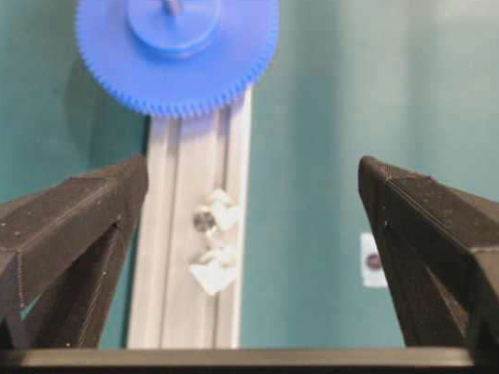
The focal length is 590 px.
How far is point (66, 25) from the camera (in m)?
0.418
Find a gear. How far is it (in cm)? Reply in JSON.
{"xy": [178, 15], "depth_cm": 33.7}
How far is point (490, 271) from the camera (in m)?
0.092
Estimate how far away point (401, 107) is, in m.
0.396
